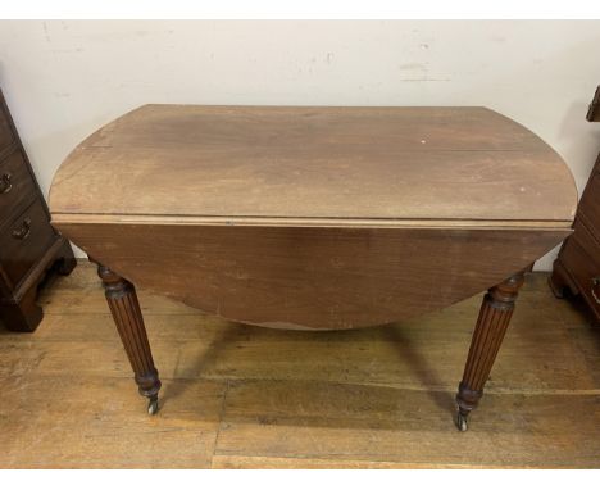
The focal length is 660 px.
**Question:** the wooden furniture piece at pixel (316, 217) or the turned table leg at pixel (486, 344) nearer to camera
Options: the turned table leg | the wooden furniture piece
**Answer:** the wooden furniture piece

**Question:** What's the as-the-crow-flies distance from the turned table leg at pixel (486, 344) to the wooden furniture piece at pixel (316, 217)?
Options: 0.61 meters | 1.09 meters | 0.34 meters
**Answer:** 0.61 meters

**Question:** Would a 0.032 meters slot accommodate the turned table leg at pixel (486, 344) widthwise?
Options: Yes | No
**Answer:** No

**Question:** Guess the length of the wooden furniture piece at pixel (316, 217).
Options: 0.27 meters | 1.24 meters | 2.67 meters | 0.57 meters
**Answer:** 1.24 meters

